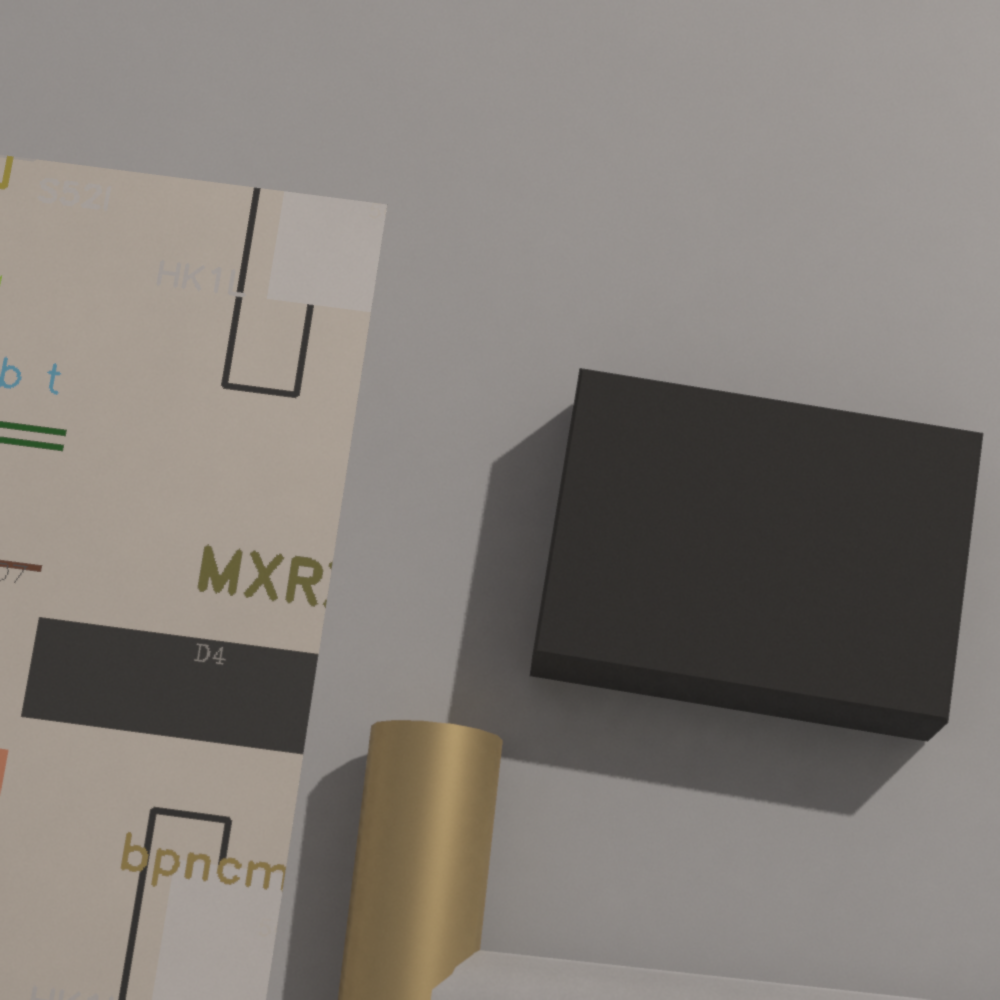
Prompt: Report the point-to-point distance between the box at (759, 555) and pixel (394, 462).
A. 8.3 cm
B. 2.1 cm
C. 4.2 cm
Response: A. 8.3 cm

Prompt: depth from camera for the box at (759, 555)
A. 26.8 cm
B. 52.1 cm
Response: B. 52.1 cm

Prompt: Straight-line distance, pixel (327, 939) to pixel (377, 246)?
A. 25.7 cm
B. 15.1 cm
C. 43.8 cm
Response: B. 15.1 cm

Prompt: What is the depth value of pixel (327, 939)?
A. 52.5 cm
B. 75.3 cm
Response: A. 52.5 cm

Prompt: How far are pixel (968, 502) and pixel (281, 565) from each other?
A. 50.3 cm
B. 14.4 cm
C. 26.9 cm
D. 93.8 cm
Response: B. 14.4 cm

